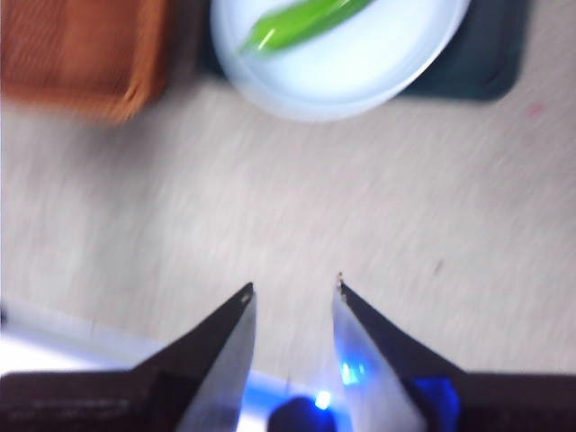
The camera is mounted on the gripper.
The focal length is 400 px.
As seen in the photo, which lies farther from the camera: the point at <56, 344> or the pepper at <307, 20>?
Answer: the point at <56, 344>
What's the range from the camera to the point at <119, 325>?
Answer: approximately 42 cm
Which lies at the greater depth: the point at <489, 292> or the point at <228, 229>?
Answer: the point at <228, 229>
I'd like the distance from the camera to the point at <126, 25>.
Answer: approximately 40 cm
